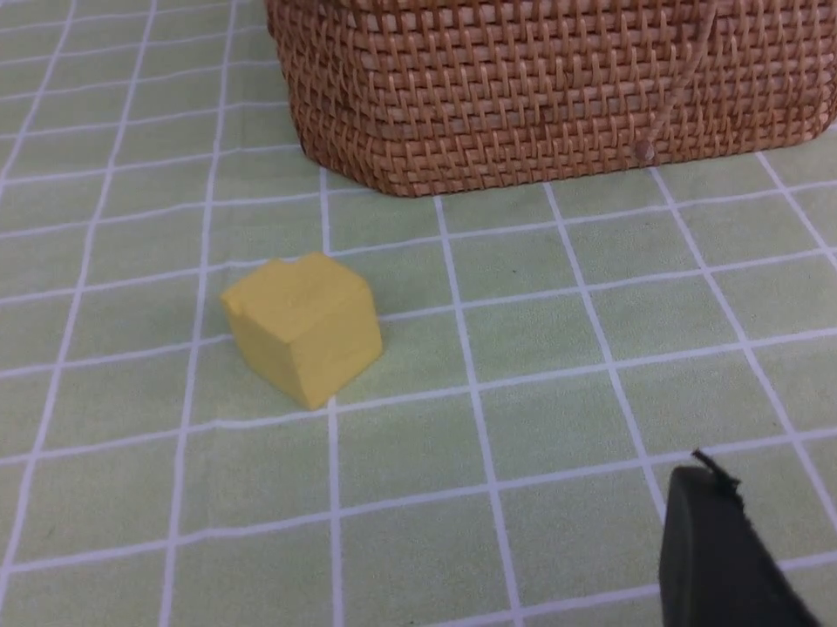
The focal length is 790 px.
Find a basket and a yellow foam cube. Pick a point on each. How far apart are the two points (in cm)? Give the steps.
Basket: at (456, 94), depth ≈ 30.7 cm
Yellow foam cube: at (301, 312), depth ≈ 24.6 cm
Offset in the image plane ≈ 9.8 cm
Depth offset = 30.7 - 24.6 = 6.1 cm
Total distance = √(offset in the image plane² + depth offset²) = √(9.8² + 6.1²) = 11.5 cm
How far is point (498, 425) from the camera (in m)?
0.255
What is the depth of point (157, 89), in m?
0.408
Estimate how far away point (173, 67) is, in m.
0.423
